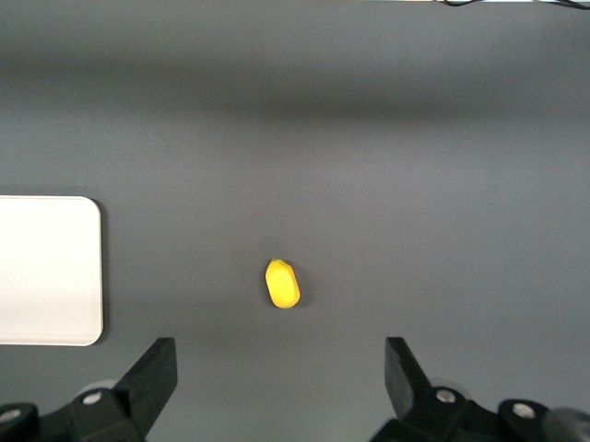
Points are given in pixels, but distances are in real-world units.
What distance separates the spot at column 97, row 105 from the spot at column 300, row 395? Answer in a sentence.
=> Measured point to point, the spot at column 97, row 105 and the spot at column 300, row 395 are 56.7 centimetres apart.
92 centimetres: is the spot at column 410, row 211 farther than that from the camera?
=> no
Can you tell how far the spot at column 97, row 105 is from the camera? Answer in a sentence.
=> The spot at column 97, row 105 has a depth from the camera of 56.9 centimetres.
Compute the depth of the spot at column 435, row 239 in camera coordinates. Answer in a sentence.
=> Along the camera's viewing axis, the spot at column 435, row 239 is 59.1 centimetres out.
